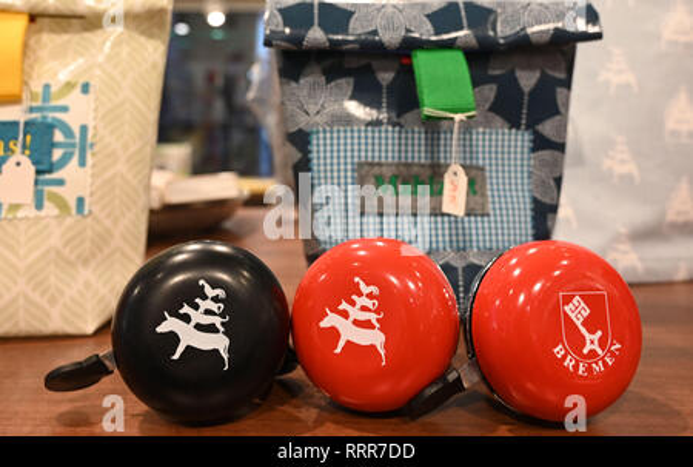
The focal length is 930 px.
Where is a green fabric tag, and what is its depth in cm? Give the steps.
Location: (444, 83)
Opposite edges: (430, 50), (455, 113)
Size in the image = sqrt((455 - 430)^2 + (113 - 50)^2) = 68 px
True size: about 2.9 cm
Distance = focal length * true size / size in the image = 930 * 2.9 / 68 = 39.7 cm
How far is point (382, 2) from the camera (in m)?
0.410
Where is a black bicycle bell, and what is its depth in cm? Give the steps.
Location: (193, 333)
Opposite edges: (48, 389), (285, 299)
Size in the image = sqrt((285 - 48)^2 + (389 - 299)^2) = 254 px
True size: about 8.4 cm
Distance = focal length * true size / size in the image = 930 * 8.4 / 254 = 30.8 cm
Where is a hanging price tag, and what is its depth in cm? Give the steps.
Location: (455, 191)
Opposite edges: (455, 215), (456, 164)
Size in the image = sqrt((456 - 455)^2 + (215 - 164)^2) = 51 px
True size: about 2.2 cm
Distance = focal length * true size / size in the image = 930 * 2.2 / 51 = 40.1 cm
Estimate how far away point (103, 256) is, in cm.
40.9
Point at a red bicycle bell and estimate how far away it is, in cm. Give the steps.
Location: (547, 333)
Opposite edges: (411, 404), (630, 296)
Size in the image = sqrt((630 - 411)^2 + (404 - 296)^2) = 244 px
True size: about 8.1 cm
Distance = focal length * true size / size in the image = 930 * 8.1 / 244 = 30.9 cm
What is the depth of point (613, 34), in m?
0.492
